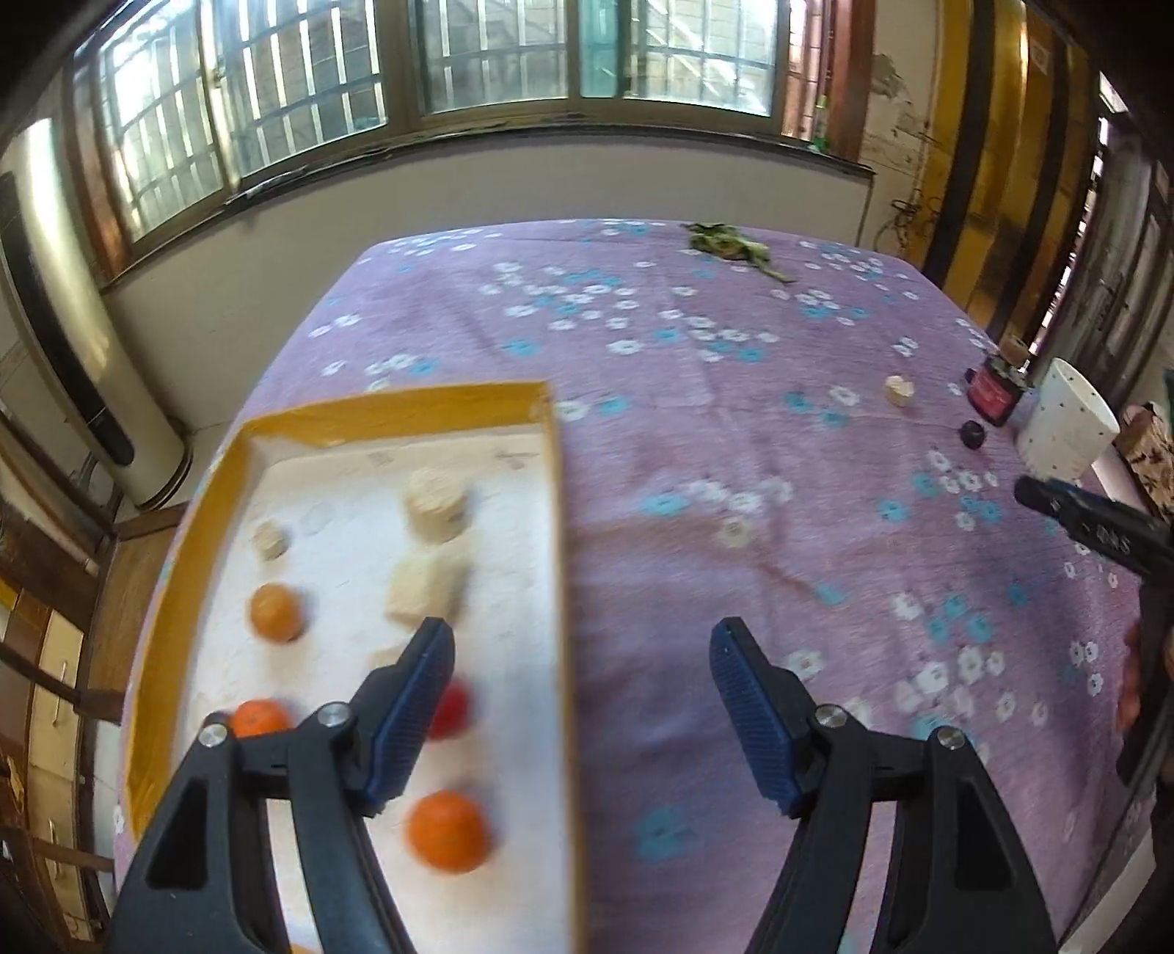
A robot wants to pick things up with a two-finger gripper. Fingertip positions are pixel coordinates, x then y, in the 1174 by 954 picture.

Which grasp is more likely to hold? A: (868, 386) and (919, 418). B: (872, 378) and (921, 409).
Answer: B

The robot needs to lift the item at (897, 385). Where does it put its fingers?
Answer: [[875, 379], [918, 409]]

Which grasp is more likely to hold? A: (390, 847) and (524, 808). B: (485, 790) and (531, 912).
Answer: A

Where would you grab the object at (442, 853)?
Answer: [[435, 771], [477, 893]]

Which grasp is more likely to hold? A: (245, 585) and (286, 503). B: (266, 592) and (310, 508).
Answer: A

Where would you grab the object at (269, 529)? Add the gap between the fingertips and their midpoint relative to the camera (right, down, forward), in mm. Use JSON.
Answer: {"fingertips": [[251, 568], [294, 520]], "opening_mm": 43, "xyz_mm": [-193, 25, 235]}

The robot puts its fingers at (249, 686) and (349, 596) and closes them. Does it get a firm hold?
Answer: No

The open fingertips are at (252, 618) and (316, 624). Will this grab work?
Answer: Yes

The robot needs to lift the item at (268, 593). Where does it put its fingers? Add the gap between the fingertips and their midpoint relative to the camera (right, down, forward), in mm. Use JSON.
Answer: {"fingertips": [[259, 658], [309, 581]], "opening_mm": 54, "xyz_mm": [-162, 63, 202]}

